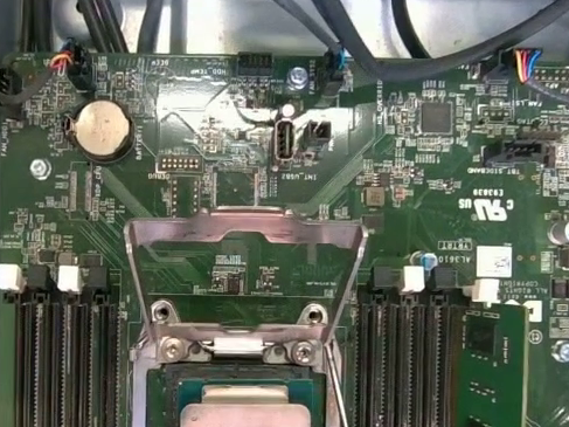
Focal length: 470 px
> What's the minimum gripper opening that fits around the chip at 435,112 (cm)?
Looks like 1.1 cm.
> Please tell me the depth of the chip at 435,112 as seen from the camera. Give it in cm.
Its depth is about 17.0 cm.
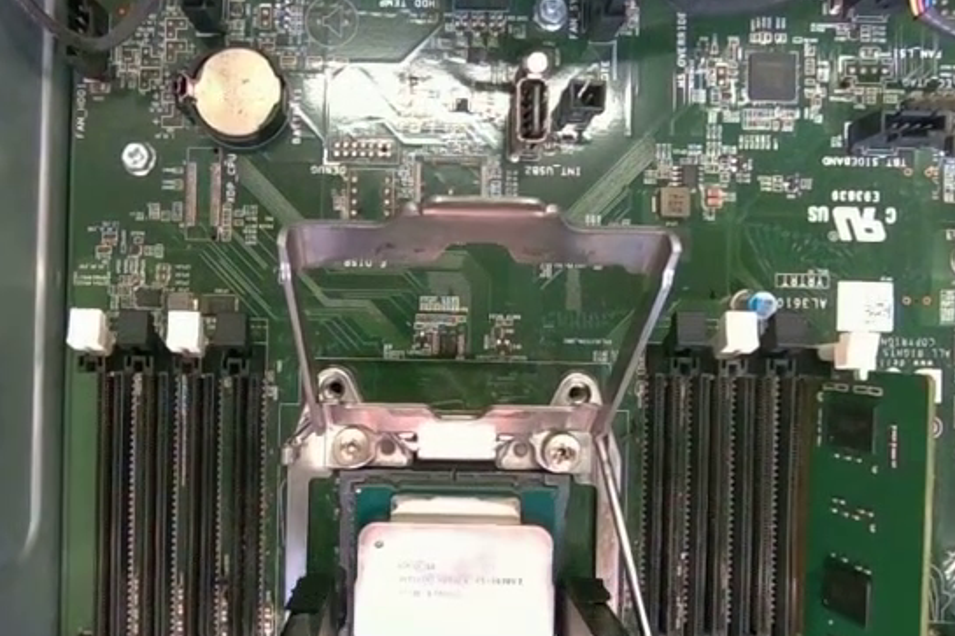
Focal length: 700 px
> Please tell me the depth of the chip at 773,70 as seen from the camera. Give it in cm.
Its depth is about 16.0 cm.
